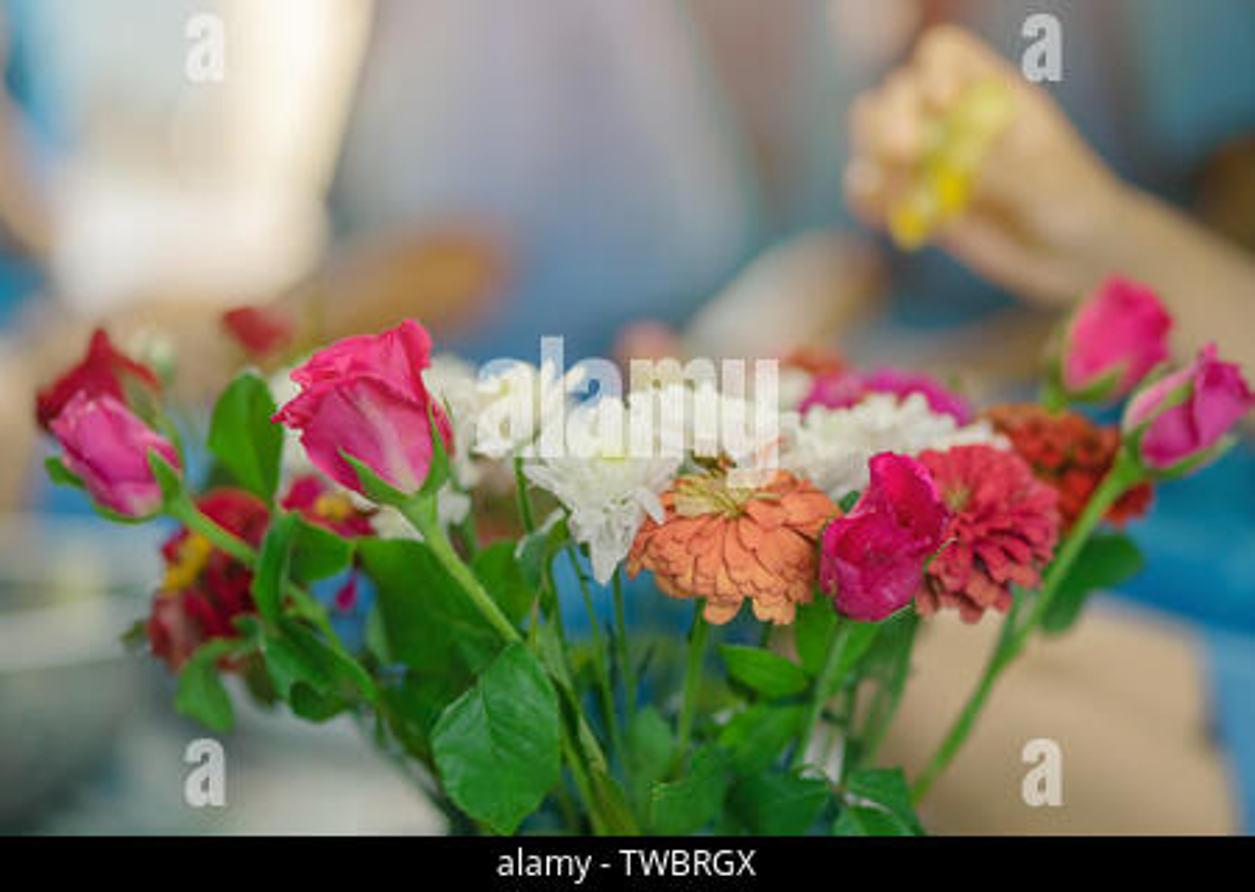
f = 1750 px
[request] Please report the distance between the lens and the orange zinnia seen at <737, 544>. I need it in meters. Roughly is fine.
[reply] The orange zinnia seen at <737, 544> has a depth from the camera of 0.54 m.
[request] Please report the distance between the lens and the green stem seen at <1033, 617>. I need it in meters. Roughly is fine.
[reply] The green stem seen at <1033, 617> has a depth from the camera of 0.65 m.
[request] Please report the distance between the lens and the white flower seen at <871, 436>. I need it in meters. Roughly is fine.
[reply] The white flower seen at <871, 436> has a depth from the camera of 0.58 m.
[request] Please report the distance between the lens and the green leaf seen at <500, 742>. I need it in meters. Roughly is fine.
[reply] The green leaf seen at <500, 742> has a depth from the camera of 0.55 m.
[request] More than 0.03 m wide: is that true of the green leaf seen at <500, 742>?
[reply] yes
[request] What's the actual width across the orange zinnia seen at <737, 544>? I need it in meters. Roughly is fine.
[reply] The width of the orange zinnia seen at <737, 544> is 0.06 m.
[request] Whats the length of the white flower seen at <871, 436>
I need it in meters. Roughly is fine.
[reply] Along its longest axis, the white flower seen at <871, 436> measures 0.07 m.
